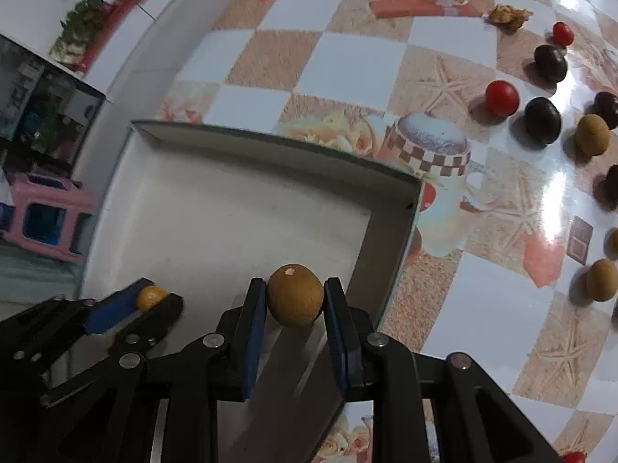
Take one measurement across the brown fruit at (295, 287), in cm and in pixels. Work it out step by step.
Real size ≈ 2.6 cm
Edges: (295, 263), (295, 328)
Apparent size = 328 - 263 = 65 px
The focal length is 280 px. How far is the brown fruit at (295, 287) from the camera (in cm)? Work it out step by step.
Distance from the camera = focal length · real size / apparent size = 280 · 2.6 / 65 = 11.2 cm
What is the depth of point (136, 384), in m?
0.05
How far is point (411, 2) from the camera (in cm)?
16.5
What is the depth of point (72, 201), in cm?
100.9
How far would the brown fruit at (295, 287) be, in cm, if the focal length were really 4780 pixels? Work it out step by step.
Distance from the camera = focal length · real size / apparent size = 4780 · 2.6 / 65 = 191.2 cm
